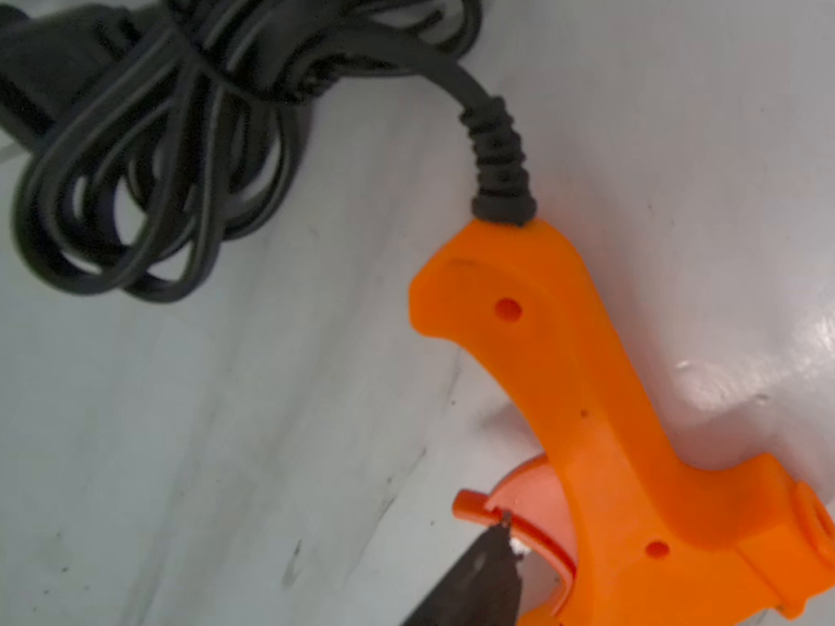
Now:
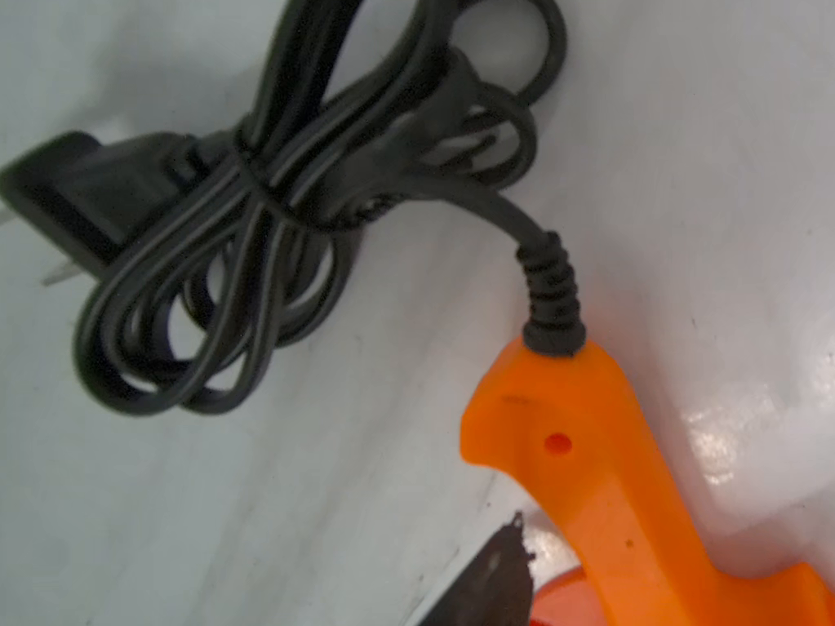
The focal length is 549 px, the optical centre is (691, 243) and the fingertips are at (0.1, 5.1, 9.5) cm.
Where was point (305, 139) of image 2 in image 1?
out of view
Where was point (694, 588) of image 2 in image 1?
[651, 463]
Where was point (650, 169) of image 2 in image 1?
[599, 45]
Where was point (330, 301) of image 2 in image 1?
[282, 189]
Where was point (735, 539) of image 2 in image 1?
[697, 430]
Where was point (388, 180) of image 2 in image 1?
[320, 31]
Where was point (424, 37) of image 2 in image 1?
out of view
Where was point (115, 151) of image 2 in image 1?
[44, 20]
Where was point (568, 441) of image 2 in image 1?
[518, 306]
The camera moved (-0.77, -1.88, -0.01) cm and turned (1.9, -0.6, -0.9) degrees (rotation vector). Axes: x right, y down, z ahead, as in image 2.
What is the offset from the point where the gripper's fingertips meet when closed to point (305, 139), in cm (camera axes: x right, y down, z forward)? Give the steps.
In image 1: out of view, so can't triangulate
Estimated depth ≈ 8.8 cm
Right of the camera ≈ -6.2 cm
Down from the camera ≈ -1.5 cm
From the fingertips = (right, down, depth) − fingertips = (-6.2, -1.5, 8.8) − (0.1, 5.1, 9.5) = (-6.3, -6.6, -0.7) cm
Between the fingers? no
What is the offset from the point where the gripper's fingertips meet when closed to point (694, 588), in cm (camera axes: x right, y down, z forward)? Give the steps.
In image 1: (651, 463)
Lens distortion: small
Without the rotation = (651, 463) rotated by (-1.9, 0.6, 0.9) degrees = (653, 484)
Parallax in y = 484 − 588 = -104 px
Pixels from centre = 484 − 243 = 241 px
Depth = (focal length × move down − pixels from centre × move ahead) ÷ parallax = (549 × (-1.88) − 241 × (-0.01)) ÷ (-104) = (-1032.12 − (-2.41)) ÷ (-104) = -1029.71 ÷ (-104) = 9.9 cm
Right of the camera ≈ 0.1 cm
Down from the camera ≈ 5.8 cm
From the fingertips = (right, down, depth) − fingertips = (0.1, 5.8, 9.9) − (0.1, 5.1, 9.5) = (0.0, 0.7, 0.4) cm
Between the fingers? yes
